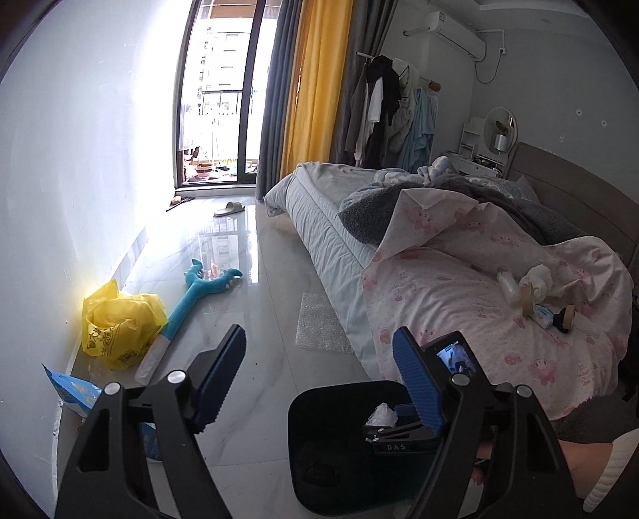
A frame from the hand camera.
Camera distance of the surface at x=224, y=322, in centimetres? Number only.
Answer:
82.2
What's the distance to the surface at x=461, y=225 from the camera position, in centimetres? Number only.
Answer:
45.0
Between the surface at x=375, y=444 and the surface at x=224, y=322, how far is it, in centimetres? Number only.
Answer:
73.9
